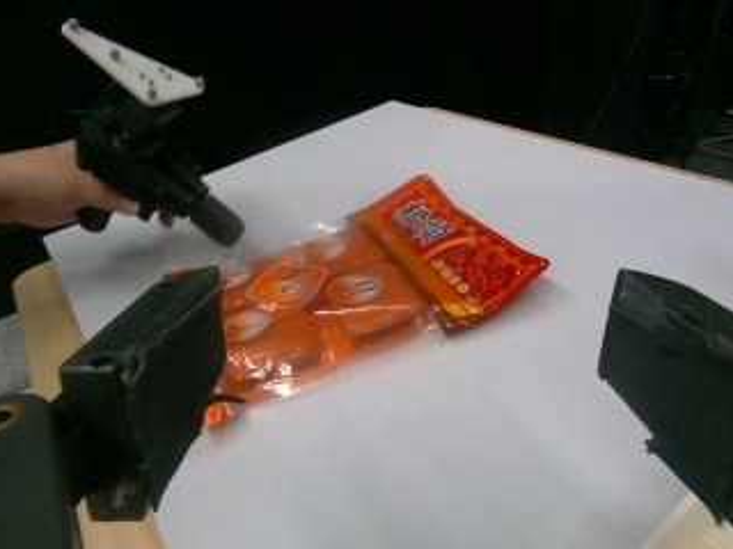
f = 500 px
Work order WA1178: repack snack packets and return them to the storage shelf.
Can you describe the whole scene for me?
A shiny orange and red packet lies on a white tabletop against a dark background. A hand on the left holds a black device with a white plate and small round markers on top. Dark gripper jaws frame the view on both sides.
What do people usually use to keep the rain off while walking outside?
An umbrella or a raincoat
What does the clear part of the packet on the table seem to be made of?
Thin, see-through plastic
Of the two, point <686, 62> and the orange snack bag at <308, 309>, which is closest to the camera?
the orange snack bag at <308, 309>
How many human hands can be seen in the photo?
One hand can be seen.
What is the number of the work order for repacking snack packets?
The work order number is WA1178.
